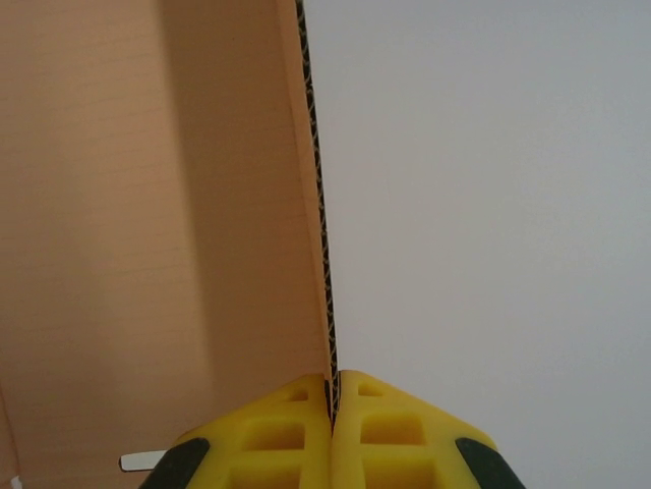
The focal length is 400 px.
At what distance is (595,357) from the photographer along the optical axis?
0.575 feet

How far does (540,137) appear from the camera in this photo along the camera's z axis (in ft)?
0.54

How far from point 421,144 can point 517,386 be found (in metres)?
0.12

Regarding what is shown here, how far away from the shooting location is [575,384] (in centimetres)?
17.8

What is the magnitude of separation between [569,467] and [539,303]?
0.261ft

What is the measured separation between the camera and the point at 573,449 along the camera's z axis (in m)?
0.18

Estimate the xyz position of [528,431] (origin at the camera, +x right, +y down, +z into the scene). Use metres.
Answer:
(0.092, 0.086, 0.181)

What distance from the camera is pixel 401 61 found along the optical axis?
0.538ft

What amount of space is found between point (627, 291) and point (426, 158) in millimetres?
105

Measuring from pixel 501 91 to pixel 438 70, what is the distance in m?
0.03

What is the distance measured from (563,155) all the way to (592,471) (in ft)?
0.47

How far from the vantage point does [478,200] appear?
170 mm

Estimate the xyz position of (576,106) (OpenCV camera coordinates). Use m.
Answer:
(0.103, -0.057, 0.163)

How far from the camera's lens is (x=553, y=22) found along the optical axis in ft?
0.52

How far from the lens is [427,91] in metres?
0.17

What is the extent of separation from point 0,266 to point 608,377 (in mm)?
247

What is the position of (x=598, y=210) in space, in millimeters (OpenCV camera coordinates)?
(115, -14, 168)

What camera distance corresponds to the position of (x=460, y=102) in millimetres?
165
